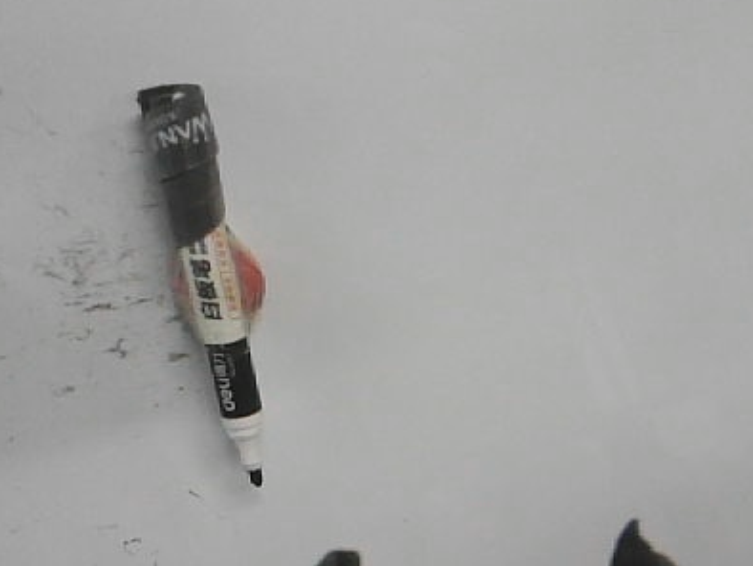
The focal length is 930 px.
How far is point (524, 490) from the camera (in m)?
0.41
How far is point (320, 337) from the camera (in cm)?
35.7
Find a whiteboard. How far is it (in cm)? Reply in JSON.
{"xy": [688, 262], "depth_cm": 38.7}
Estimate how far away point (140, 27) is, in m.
0.30
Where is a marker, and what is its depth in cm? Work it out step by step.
Pixel: (178, 125)
Endpoints: (168, 85), (261, 458)
Span in the image = sqrt((261 - 168)^2 + (458 - 85)^2) = 384 px
Actual span ≈ 13.1 cm
Depth = focal length * actual span / span in the image = 930 * 13.1 / 384 = 31.7 cm
